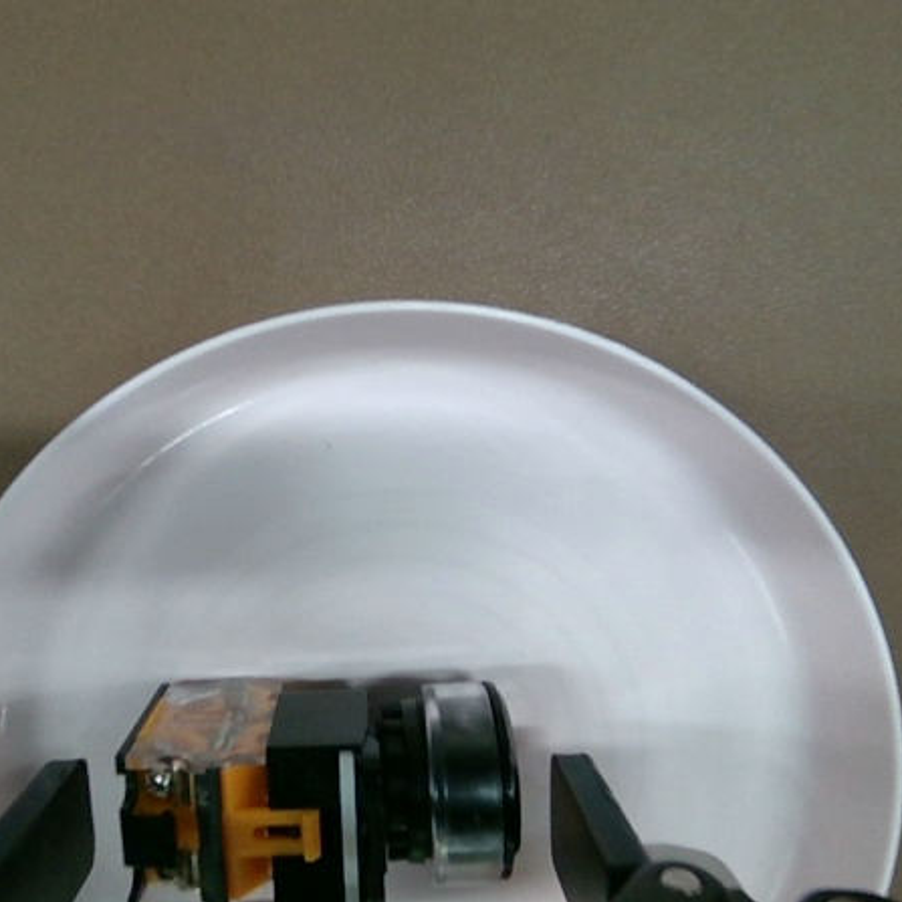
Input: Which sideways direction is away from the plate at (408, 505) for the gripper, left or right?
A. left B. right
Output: A.
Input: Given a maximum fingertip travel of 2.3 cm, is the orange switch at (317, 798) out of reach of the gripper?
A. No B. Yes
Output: B.
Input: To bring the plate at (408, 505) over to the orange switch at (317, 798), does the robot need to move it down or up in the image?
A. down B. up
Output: A.
